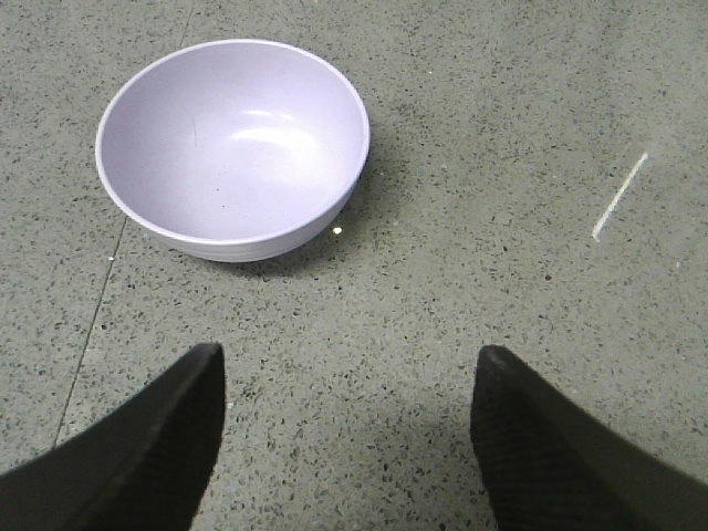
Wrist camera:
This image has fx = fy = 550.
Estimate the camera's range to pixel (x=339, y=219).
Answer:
0.314 meters from the camera.
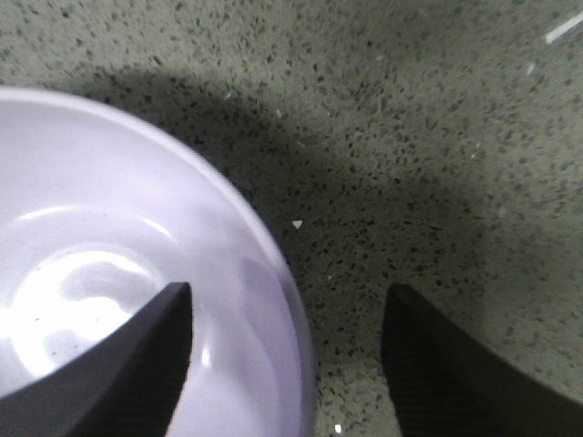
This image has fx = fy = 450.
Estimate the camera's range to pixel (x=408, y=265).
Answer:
0.159 meters from the camera.
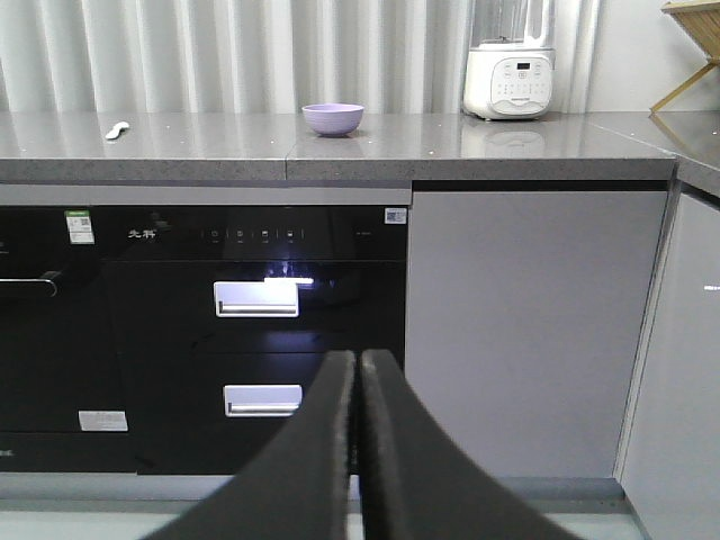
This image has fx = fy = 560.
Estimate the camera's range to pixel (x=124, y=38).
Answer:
1.565 meters from the camera.
